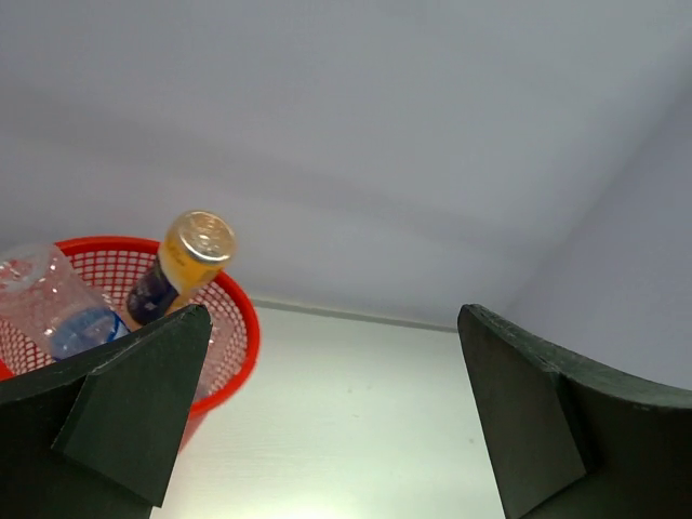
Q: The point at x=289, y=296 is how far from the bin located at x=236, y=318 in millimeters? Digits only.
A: 417
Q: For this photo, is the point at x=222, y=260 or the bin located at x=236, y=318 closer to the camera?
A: point at x=222, y=260
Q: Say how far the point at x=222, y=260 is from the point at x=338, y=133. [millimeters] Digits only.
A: 382
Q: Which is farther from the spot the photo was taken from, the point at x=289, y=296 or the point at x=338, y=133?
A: point at x=289, y=296
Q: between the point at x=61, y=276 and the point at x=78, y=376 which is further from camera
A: point at x=61, y=276
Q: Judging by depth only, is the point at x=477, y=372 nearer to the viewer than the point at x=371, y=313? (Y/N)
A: Y
